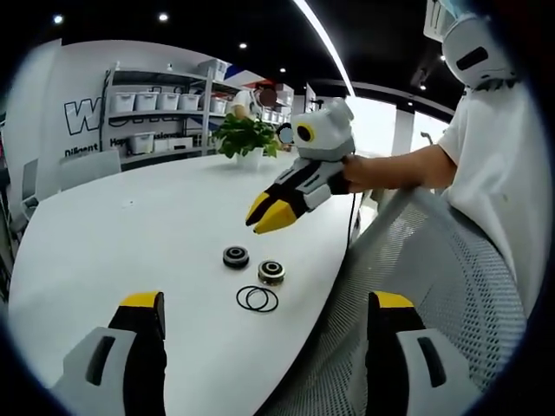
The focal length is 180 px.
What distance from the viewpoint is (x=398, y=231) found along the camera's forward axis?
0.250m

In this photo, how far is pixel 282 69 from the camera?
3.635 meters

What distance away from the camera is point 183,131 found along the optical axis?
254.4cm

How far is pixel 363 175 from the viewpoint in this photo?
251 millimetres

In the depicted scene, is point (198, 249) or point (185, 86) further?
point (185, 86)

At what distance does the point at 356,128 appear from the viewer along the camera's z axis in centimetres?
492.0

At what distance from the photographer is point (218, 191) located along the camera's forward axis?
0.614m

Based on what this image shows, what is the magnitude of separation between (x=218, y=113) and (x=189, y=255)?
9.355 feet

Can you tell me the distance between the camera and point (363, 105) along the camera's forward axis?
4.576 metres

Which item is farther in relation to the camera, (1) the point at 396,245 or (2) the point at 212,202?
(2) the point at 212,202

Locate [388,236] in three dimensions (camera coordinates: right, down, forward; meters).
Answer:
(0.197, 0.042, 0.270)

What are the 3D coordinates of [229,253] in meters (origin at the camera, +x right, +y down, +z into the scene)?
(-0.073, 0.068, 0.288)

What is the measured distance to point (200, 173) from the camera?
0.824 m

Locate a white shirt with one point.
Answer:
(486,173)

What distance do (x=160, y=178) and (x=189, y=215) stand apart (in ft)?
1.433

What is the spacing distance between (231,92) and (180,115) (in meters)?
1.255

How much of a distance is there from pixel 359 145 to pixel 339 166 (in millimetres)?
5835

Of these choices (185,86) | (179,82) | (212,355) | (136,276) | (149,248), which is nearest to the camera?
(212,355)

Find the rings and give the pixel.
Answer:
(257,298)
